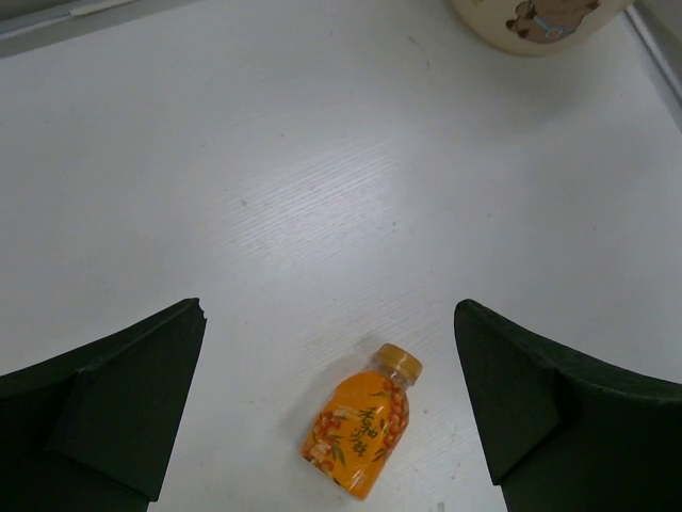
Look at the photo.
The orange bottle at <361, 432> or the spot at <91, 125>: which one is nearer the camera?
[A] the orange bottle at <361, 432>
[B] the spot at <91, 125>

[A]

What distance separates the spot at <213, 118> from the camera?
[A] 39.3 cm
[B] 133.7 cm
[C] 21.3 cm
[D] 72.5 cm

[A]

Which is nearest the camera out of the spot at <648, 95> and the spot at <115, 122>?
[A] the spot at <115, 122>
[B] the spot at <648, 95>

[A]

From the camera, how far is the spot at <10, 160>?
[A] 6.7 cm
[B] 20.4 cm
[C] 35.5 cm
[D] 11.7 cm

[C]

Along the viewing direction, how far away is the spot at <473, 463>?
[A] 8.2 cm
[B] 17.6 cm
[C] 3.8 cm
[D] 37.9 cm

[D]

What's the camera depth reading for the spot at <296, 266>?
[A] 38.2 cm
[B] 79.2 cm
[C] 164.0 cm

[A]

Let me check the distance from the orange bottle at <361, 432> to the spot at <115, 122>.
[A] 70.9 cm
[B] 16.7 cm
[C] 34.4 cm

[C]

Estimate, in the real 3D scene, the distance from the spot at <648, 95> to the spot at <473, 463>.
[A] 21.4 cm
[B] 46.9 cm
[C] 31.7 cm
[D] 14.5 cm

[B]

